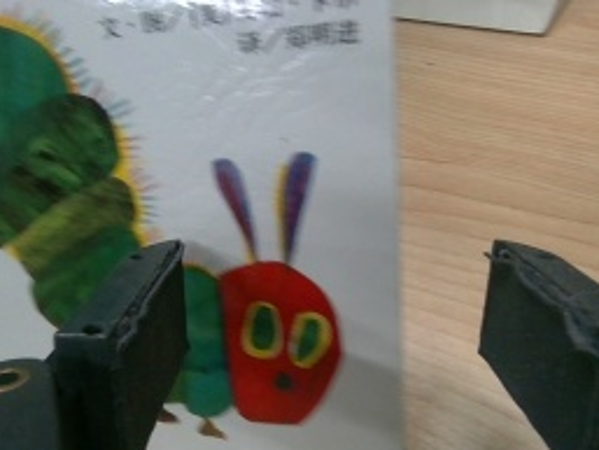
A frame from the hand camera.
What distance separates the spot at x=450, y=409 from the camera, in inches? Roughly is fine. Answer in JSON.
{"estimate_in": 5}
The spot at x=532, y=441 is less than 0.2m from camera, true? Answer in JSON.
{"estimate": true}
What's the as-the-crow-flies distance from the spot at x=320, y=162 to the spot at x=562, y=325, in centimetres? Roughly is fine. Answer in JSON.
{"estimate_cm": 5}
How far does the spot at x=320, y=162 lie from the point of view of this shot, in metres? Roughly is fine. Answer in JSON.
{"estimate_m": 0.10}
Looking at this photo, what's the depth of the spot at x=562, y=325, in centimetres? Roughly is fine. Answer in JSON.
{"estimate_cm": 7}
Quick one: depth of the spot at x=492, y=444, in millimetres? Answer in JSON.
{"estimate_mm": 124}
